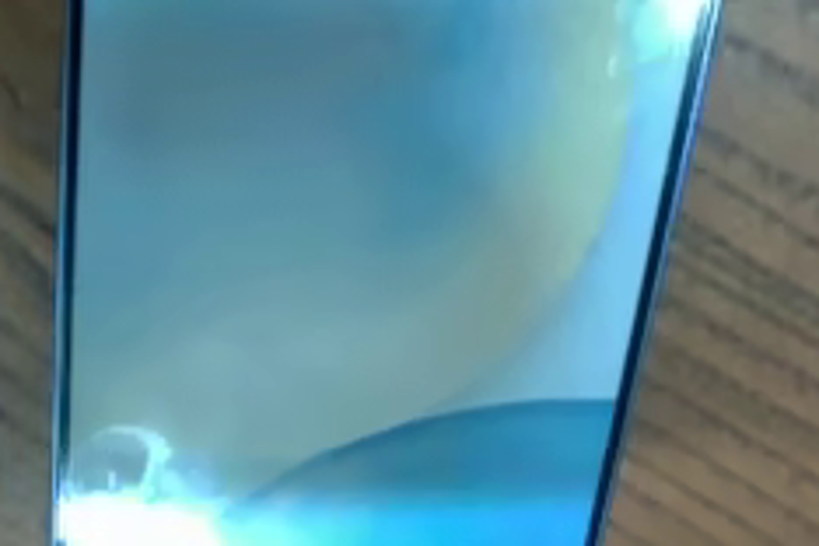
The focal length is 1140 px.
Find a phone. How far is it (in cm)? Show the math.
Location: (404, 148)
Edges: (65, 118), (691, 144)
Apparent span = sqrt((691 - 65)^2 + (144 - 118)^2) = 627 px
True span ≈ 7.5 cm
Depth = focal length * true span / apparent span = 1140 * 7.5 / 627 = 13.6 cm
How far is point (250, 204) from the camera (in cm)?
13.8
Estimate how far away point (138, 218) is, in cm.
13.9
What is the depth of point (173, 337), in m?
0.144
